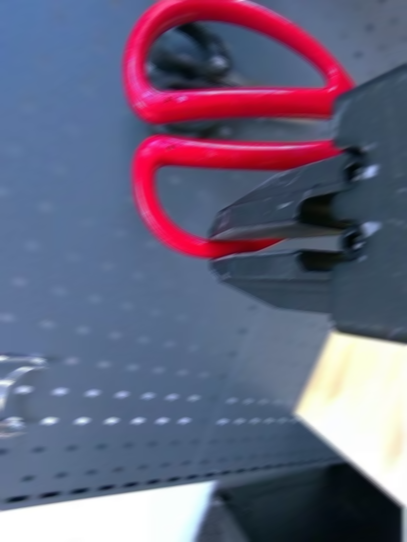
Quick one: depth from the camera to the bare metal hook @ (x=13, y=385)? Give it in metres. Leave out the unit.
0.217

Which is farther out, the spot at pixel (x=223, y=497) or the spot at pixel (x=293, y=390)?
spot at pixel (x=223, y=497)

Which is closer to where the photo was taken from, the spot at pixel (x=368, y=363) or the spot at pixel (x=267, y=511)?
spot at pixel (x=368, y=363)

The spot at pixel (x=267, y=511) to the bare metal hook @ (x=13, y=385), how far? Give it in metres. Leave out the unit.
0.596

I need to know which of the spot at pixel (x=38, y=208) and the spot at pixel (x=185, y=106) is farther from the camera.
spot at pixel (x=38, y=208)

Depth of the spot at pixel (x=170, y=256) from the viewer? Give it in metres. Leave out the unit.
0.251

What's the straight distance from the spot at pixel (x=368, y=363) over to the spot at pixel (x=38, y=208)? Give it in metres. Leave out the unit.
0.343

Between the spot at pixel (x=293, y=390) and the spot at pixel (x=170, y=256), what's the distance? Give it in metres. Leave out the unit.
0.238

